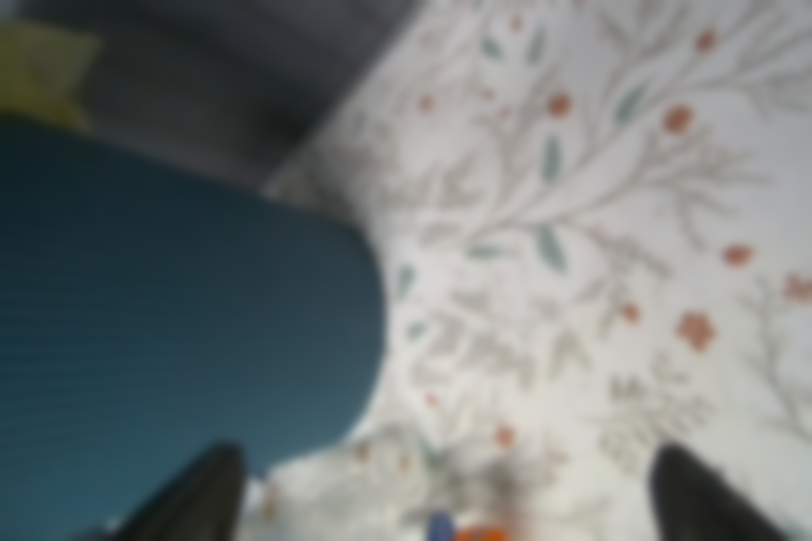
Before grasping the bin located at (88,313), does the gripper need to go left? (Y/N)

Y

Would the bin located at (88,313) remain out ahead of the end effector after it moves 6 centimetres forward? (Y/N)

Y

